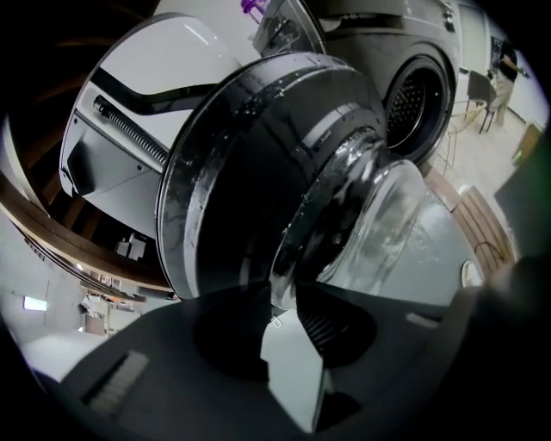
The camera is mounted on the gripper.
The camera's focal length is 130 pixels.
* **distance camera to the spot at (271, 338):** 556 mm.
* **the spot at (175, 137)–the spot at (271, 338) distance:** 928 mm.
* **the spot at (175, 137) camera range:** 222 mm.
